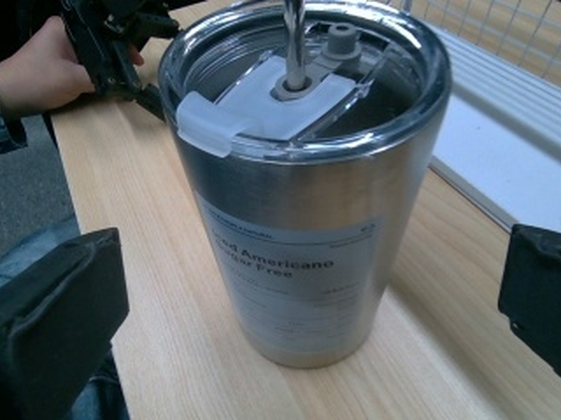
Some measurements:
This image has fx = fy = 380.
range to the point at 353,391: 204 millimeters
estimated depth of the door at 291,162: not in this picture
